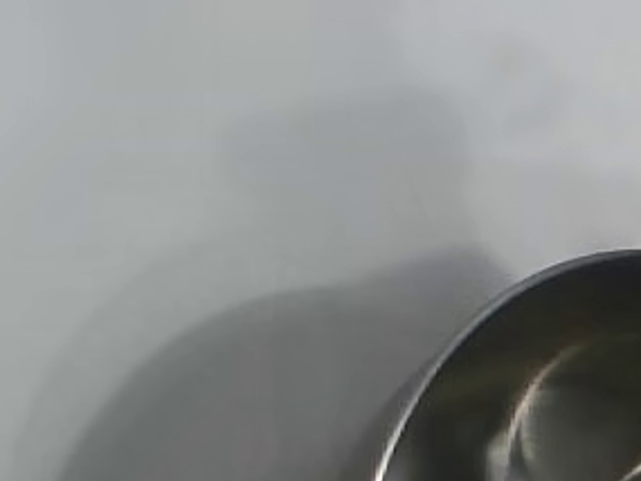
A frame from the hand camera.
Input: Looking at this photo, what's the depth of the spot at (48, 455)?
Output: approximately 314 millimeters
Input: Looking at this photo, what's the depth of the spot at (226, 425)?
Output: approximately 330 millimeters
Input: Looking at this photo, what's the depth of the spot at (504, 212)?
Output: approximately 406 millimeters
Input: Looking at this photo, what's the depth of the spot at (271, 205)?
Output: approximately 373 millimeters
